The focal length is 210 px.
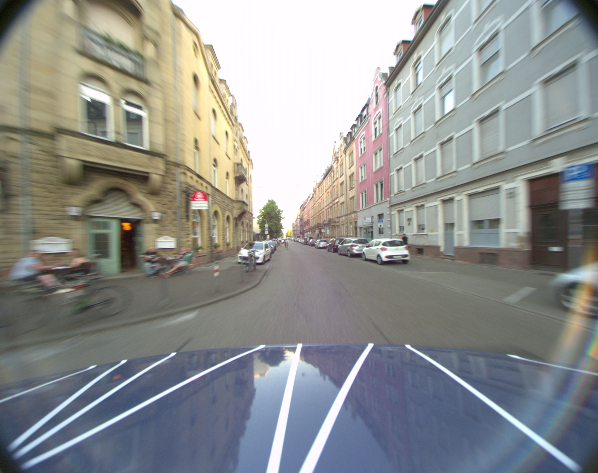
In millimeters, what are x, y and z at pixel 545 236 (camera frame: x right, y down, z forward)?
(10274, -113, 8773)

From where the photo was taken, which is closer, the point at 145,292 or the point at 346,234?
the point at 145,292

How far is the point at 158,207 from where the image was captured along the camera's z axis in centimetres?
967

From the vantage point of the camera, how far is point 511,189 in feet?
29.9

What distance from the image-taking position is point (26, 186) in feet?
22.9

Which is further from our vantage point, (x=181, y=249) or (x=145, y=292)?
(x=181, y=249)

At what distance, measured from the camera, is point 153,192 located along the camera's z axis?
9134 millimetres

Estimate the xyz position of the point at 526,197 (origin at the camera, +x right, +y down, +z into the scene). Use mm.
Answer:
(9358, -1706, 8698)

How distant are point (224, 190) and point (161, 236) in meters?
8.90

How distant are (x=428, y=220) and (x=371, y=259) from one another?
5283mm

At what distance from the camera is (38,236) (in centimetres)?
713

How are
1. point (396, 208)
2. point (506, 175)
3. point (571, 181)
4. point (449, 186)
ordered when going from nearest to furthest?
point (571, 181) → point (506, 175) → point (449, 186) → point (396, 208)

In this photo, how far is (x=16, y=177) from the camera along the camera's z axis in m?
6.94

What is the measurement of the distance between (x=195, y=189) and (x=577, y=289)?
1427cm

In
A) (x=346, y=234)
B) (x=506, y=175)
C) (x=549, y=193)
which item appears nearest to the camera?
(x=549, y=193)

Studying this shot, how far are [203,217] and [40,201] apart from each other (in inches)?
263

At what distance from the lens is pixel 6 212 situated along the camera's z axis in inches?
268

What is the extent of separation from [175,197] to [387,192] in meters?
17.6

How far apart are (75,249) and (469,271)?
16134 mm

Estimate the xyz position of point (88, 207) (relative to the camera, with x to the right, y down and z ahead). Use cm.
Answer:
(-827, -123, 820)

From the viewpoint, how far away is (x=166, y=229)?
32.5 ft

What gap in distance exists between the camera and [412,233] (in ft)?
53.8
